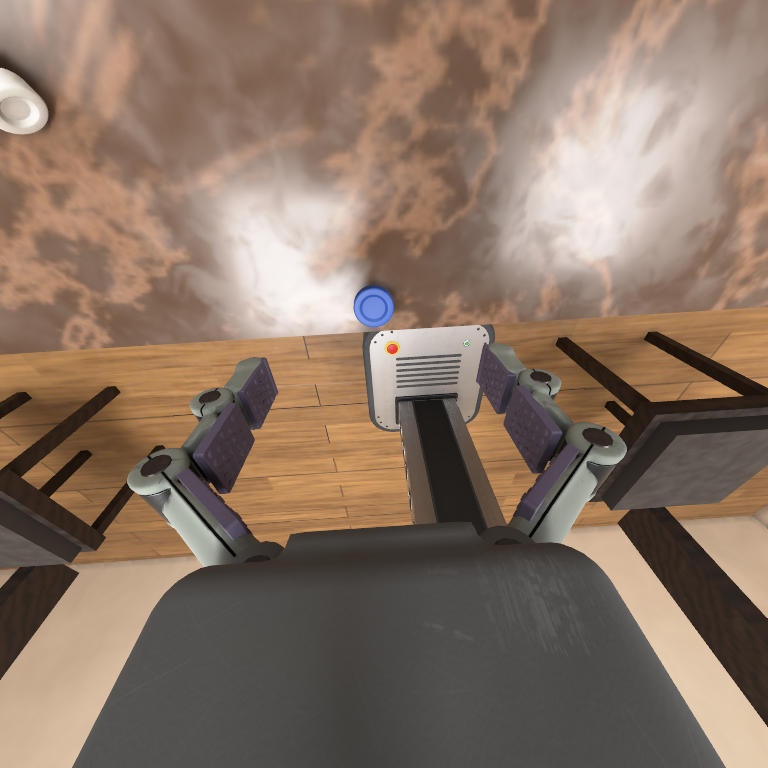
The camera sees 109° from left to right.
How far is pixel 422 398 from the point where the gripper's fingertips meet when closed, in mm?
818

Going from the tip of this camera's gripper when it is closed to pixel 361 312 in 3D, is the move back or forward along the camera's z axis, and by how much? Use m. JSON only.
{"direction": "forward", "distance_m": 0.076}

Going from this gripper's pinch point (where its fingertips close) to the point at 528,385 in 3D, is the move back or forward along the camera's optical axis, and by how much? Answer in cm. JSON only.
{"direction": "back", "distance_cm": 3.5}

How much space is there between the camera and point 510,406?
11.1 centimetres

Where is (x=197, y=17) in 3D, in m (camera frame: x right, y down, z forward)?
(-0.092, -0.181, 0.133)

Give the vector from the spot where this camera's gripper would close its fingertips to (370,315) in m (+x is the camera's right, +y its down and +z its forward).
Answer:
(-0.007, -0.048, 0.079)

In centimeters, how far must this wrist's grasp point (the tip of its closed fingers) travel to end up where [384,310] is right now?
9.3

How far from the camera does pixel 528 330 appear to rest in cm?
109.5

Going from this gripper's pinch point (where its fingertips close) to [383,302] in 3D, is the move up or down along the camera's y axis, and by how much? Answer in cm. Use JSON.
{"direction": "up", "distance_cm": 5.6}

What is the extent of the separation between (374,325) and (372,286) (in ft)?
0.101

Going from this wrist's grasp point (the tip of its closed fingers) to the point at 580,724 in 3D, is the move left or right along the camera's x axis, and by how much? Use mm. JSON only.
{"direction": "right", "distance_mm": 26}

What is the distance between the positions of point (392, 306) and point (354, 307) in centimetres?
3.0

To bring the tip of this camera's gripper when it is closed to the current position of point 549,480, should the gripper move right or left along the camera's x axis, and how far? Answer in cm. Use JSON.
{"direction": "right", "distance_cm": 4.8}

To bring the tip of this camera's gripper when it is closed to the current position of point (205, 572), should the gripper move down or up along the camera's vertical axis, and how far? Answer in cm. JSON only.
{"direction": "down", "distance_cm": 4.1}

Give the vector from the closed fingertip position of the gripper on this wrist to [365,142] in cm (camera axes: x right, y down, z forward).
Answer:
(-0.7, -13.8, 2.4)

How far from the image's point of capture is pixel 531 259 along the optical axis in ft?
0.683

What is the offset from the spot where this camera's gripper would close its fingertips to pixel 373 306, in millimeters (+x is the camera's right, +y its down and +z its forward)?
(-4, -54, 75)

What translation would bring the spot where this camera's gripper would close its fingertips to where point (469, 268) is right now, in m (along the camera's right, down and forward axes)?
(0.071, -0.082, 0.070)

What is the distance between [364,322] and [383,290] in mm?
30

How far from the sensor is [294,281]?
8.24 inches
